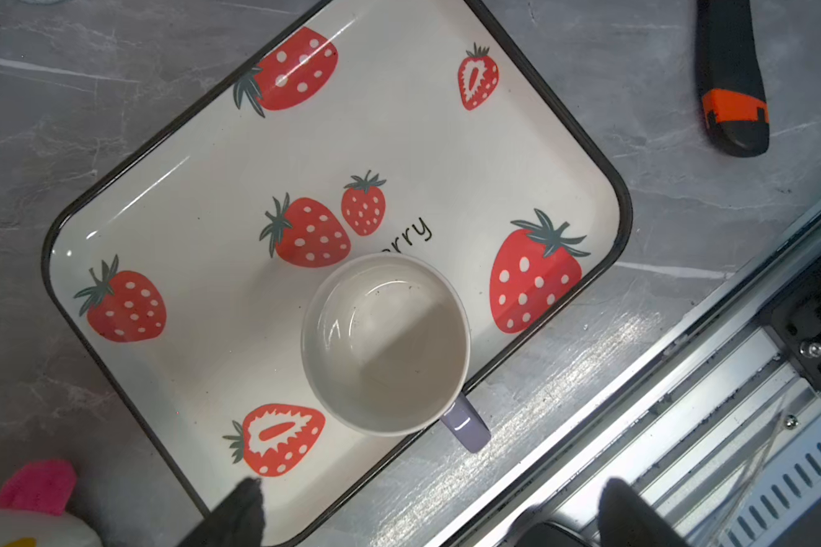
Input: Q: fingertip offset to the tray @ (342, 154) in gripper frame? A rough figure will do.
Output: Move 0.06 meters left, 0.02 meters up and 0.25 meters forward.
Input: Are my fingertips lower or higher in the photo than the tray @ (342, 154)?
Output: The fingertips are lower in the photo.
